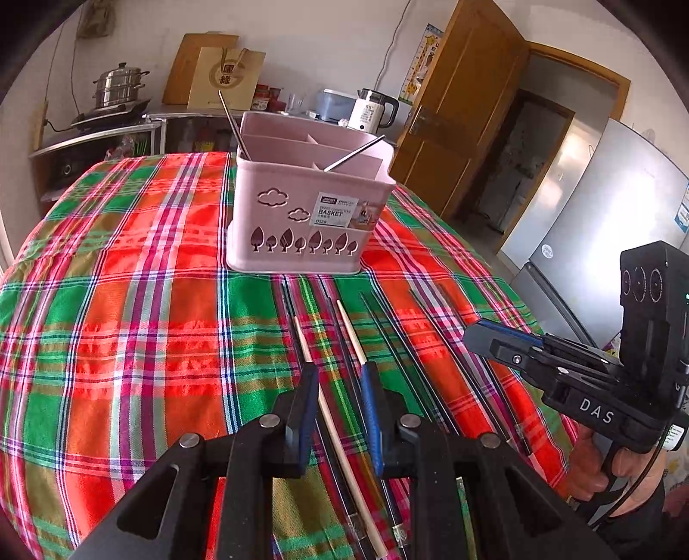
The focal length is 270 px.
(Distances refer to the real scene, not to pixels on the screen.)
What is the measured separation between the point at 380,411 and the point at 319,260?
0.205 m

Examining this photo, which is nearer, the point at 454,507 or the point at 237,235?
the point at 454,507

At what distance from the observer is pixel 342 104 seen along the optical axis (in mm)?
1112

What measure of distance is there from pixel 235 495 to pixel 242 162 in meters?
0.202

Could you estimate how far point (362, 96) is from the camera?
0.971 metres

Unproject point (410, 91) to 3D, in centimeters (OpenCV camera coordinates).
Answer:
(46.5, -141.1, 132.3)

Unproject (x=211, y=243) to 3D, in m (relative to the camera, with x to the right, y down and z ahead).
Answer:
(-0.137, -0.061, 0.251)

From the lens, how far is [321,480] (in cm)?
13.8

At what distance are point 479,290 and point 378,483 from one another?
1.037 ft

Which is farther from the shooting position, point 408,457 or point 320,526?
point 320,526

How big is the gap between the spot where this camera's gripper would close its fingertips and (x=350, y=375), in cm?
7.2

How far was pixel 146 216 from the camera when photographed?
0.250 metres

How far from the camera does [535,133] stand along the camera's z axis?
218.6 centimetres

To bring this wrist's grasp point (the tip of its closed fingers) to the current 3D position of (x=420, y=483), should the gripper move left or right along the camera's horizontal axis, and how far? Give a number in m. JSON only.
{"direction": "right", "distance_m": 0.020}

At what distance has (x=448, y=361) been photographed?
0.794 ft

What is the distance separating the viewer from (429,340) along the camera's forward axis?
0.837ft

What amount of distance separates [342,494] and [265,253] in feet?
0.692

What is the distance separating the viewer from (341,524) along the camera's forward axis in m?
0.118

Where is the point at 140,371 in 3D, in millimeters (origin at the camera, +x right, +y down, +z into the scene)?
(-140, 49, 141)

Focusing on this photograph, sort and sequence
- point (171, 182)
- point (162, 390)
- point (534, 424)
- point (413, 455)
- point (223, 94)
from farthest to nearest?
point (223, 94), point (171, 182), point (534, 424), point (162, 390), point (413, 455)

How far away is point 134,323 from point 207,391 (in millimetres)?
85

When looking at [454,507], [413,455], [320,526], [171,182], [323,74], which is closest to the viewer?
[454,507]

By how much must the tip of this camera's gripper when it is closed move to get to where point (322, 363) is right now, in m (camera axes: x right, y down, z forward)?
(-0.014, 0.013, 0.069)

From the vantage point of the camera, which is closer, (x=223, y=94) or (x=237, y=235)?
(x=237, y=235)

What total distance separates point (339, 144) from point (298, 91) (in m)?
1.357

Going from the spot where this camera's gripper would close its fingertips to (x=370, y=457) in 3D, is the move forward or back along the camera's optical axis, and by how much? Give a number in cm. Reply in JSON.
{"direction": "forward", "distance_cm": 2.7}

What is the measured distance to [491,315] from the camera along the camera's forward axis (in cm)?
32.7
